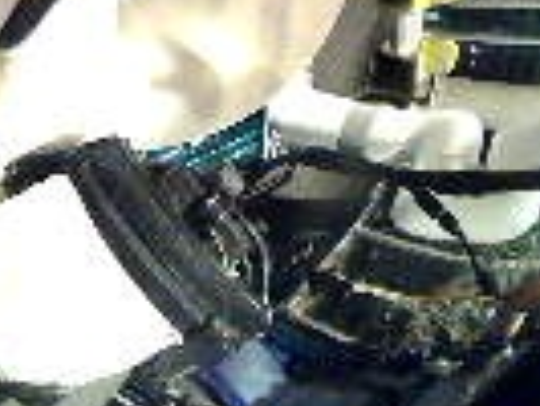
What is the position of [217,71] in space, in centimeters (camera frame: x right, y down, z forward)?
(-5.1, -12.8, 30.4)

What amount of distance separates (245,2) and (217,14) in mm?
46

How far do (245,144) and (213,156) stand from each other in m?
0.07

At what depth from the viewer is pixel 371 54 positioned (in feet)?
9.78

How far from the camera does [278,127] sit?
0.55m

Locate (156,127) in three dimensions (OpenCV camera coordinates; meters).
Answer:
(-0.101, -0.062, 0.280)

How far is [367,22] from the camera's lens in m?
2.62

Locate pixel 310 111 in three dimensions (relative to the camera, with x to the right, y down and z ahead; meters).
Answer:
(0.066, -0.138, 0.521)

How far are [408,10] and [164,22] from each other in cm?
316.1

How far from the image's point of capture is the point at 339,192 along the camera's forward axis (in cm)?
378.2

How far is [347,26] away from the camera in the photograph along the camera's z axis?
226.7cm

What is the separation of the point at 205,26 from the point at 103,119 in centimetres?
12.8

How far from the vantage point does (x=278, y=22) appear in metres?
0.35

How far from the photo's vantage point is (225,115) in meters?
0.35

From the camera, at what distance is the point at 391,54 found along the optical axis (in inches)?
121.34

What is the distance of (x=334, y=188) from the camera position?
357.2 centimetres
